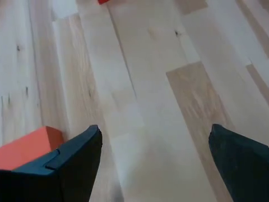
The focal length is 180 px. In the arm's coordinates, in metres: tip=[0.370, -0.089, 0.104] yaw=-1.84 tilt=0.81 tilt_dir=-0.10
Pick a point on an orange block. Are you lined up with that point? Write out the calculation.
Orange block: pixel (28, 148)
Spot straight below the gripper: (162, 157)
Gap right in the image ≈ -0.132 m
Gap up in the image ≈ 0.006 m
Image right, in the arm's axes = (cos(yaw), sin(yaw)) = (cos(-1.84), sin(-1.84)) = (-0.266, -0.964)
Image up, in the arm's axes = (-sin(yaw), cos(yaw)) = (0.964, -0.266)
Move = gap right × image right + gap up × image up = -0.132 × (-0.266, -0.964) + 0.006 × (0.964, -0.266) = (0.041, 0.126) m
Goal = tip + move = (0.370, -0.089) + (0.041, 0.126) = (0.411, 0.037) m
Length of the move = √(0.041² + 0.126²) = 0.133 m
Lined up (within 0.02 m)? 0.133 ≥ 0.02, so no
